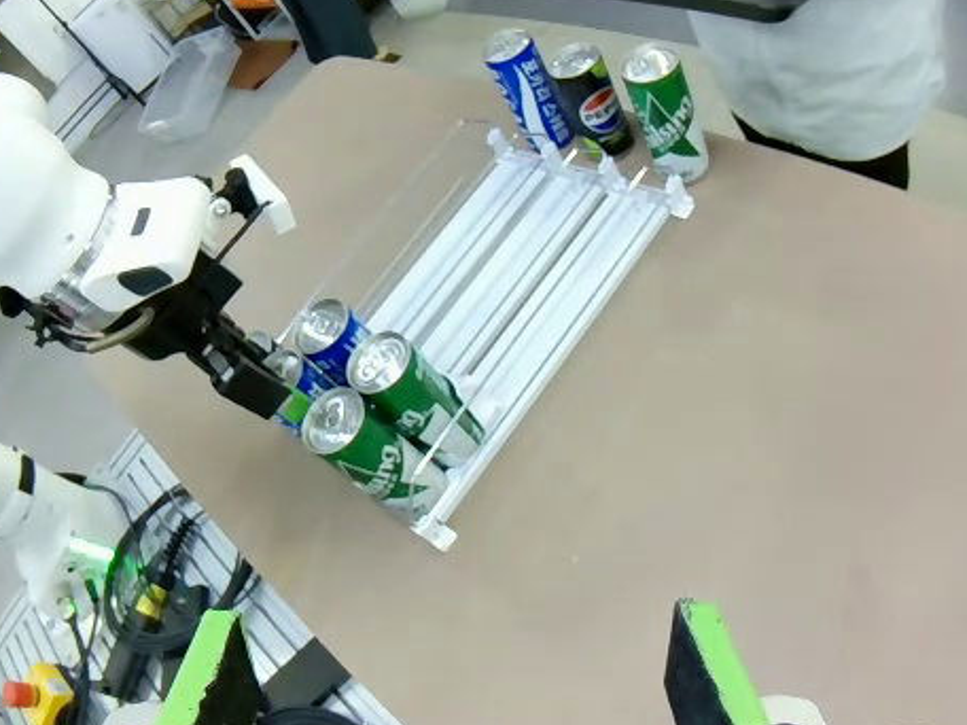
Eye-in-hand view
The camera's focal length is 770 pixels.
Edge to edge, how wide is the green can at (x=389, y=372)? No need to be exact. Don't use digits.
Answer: five centimetres
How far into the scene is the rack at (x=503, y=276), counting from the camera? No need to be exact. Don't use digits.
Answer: seventy-two centimetres
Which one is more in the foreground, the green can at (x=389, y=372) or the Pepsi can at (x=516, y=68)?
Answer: the green can
